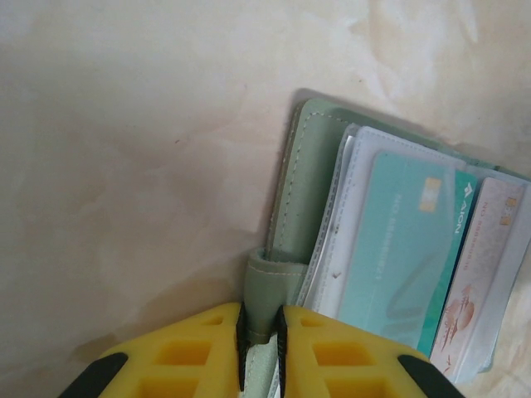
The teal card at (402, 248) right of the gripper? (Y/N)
Y
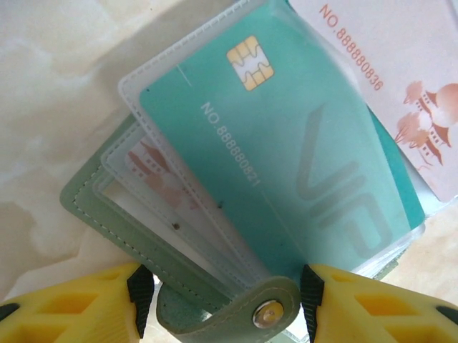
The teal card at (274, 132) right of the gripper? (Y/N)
Y
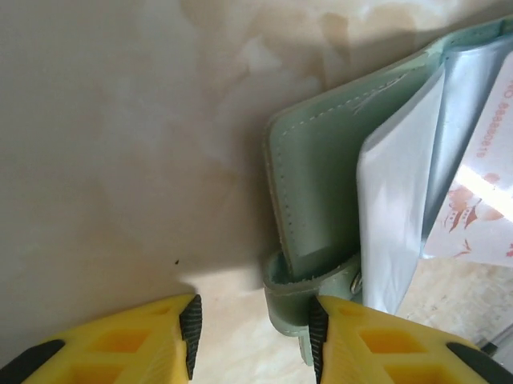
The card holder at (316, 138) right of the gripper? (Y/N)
Y
